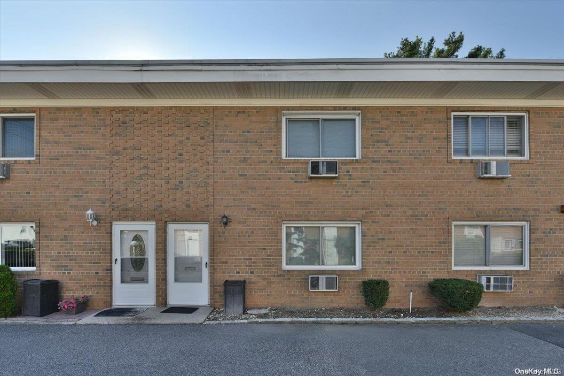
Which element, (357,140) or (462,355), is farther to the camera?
(357,140)

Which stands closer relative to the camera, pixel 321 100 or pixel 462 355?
pixel 462 355

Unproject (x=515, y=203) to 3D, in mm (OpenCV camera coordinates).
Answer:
(5362, 345, 6547)

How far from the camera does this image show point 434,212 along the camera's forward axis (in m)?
6.55

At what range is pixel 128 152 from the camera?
6.61m

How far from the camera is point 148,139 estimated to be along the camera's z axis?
6617mm

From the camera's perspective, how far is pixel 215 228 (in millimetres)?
6559

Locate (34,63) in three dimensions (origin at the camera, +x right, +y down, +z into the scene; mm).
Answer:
(-5071, -2562, 5852)

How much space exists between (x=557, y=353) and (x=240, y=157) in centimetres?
666

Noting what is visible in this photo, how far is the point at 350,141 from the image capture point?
6.75 metres

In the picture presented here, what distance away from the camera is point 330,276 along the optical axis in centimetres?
639

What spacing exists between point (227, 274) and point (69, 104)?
534 cm

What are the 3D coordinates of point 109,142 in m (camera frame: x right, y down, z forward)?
(-3.99, -1.04, 6.61)

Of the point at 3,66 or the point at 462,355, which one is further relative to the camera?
the point at 3,66

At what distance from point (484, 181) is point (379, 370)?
16.2ft

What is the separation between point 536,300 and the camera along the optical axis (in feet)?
21.3

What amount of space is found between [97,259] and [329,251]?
17.5 ft

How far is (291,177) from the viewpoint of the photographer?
21.6ft

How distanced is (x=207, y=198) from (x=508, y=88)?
7.06 m

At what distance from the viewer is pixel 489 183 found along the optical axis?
259 inches

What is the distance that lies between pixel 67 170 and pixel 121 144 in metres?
1.37
